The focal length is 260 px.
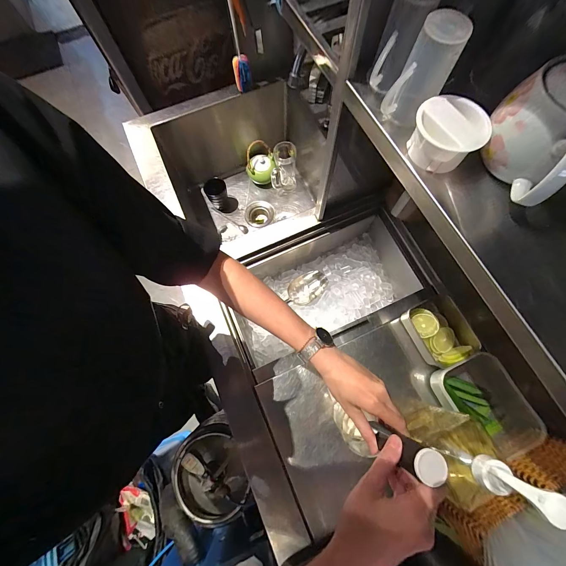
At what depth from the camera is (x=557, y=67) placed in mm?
230

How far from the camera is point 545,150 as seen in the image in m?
0.237

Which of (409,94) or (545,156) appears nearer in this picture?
(545,156)

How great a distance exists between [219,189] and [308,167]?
0.366m

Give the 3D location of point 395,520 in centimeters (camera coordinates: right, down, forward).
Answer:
(10.3, 21.7, 24.0)

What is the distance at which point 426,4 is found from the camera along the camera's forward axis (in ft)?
0.838

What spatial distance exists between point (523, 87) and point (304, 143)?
98.0 centimetres

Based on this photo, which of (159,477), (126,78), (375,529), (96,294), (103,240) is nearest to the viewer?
(375,529)

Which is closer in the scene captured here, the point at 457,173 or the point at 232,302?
the point at 457,173

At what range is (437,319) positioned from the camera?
1.867ft

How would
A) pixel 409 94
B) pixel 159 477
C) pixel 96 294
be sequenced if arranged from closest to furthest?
pixel 409 94
pixel 96 294
pixel 159 477

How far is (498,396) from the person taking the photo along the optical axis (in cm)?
54.6

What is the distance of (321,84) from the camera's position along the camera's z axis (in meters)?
0.760

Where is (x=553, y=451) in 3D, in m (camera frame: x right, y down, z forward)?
(0.460, 0.286, 0.446)

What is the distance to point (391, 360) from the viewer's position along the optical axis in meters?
0.559

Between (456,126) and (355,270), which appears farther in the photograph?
(355,270)

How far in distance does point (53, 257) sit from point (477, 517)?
73.9cm

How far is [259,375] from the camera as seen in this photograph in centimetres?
59.5

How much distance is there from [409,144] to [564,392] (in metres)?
0.343

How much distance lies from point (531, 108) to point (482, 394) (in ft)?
1.747

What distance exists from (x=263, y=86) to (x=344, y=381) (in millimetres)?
911

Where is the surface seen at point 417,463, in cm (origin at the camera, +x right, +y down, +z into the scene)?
(13.4, 17.9, 26.0)

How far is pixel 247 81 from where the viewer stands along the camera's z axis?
2.669 ft
